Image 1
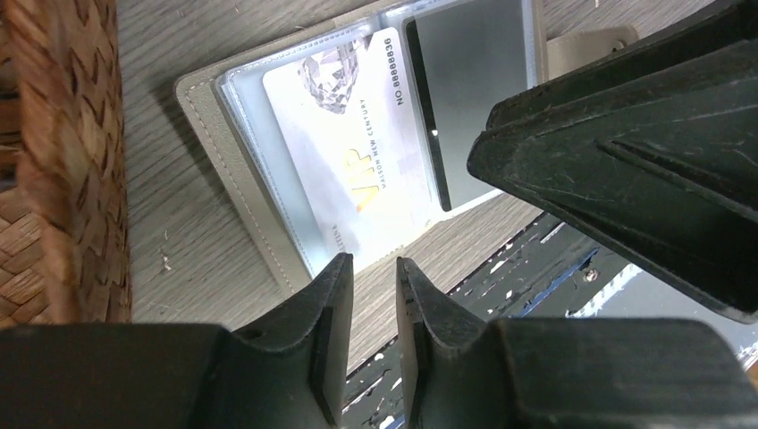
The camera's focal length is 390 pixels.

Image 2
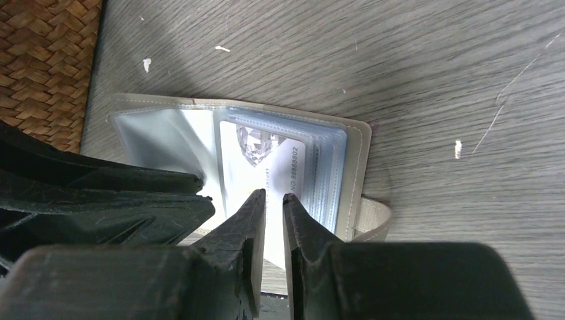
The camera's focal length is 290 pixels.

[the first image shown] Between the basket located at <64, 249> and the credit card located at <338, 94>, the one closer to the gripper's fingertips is the credit card.
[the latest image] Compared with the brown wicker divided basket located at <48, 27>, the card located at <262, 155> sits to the right in the photo.
